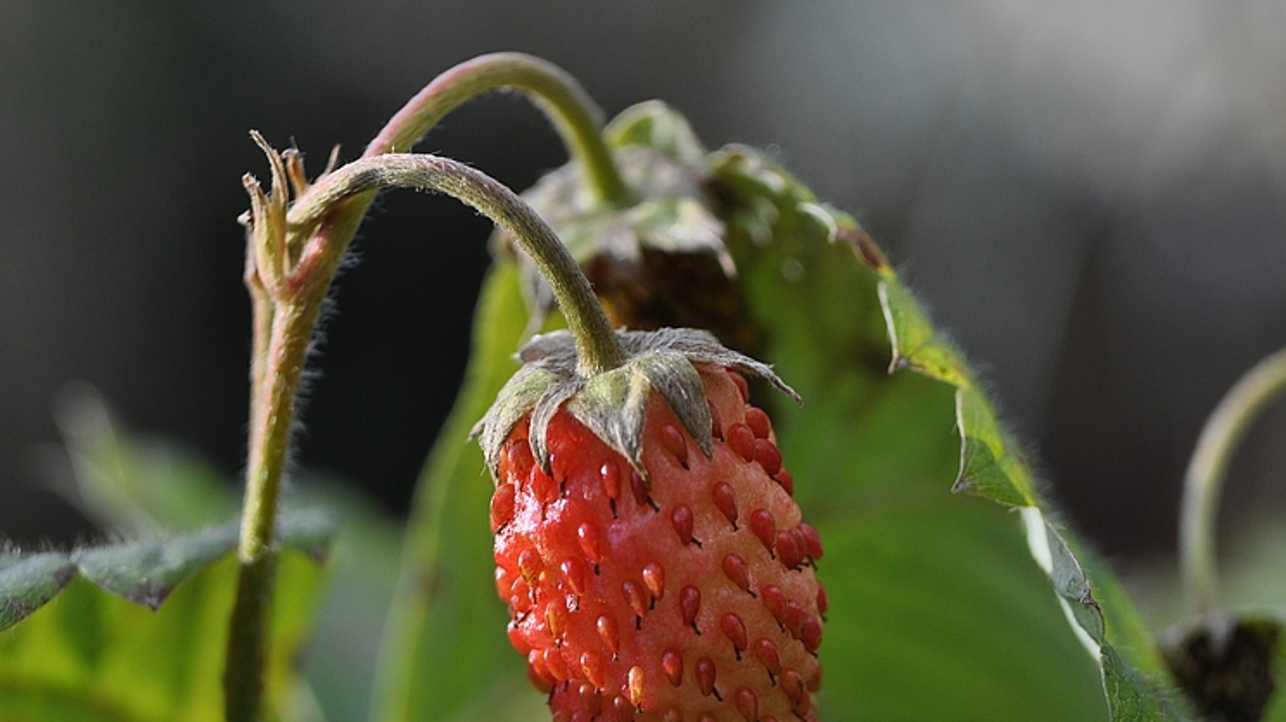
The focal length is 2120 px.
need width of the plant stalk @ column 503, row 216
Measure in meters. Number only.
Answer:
0.001
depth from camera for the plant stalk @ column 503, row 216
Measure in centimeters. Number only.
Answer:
6.8
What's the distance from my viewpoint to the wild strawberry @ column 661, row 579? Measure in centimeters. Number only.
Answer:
6.8
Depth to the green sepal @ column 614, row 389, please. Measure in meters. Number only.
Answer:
0.069
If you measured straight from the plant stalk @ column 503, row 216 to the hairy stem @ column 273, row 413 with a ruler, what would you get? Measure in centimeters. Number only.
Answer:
1.1
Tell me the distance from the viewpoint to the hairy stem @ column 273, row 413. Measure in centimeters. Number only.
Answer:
7.1
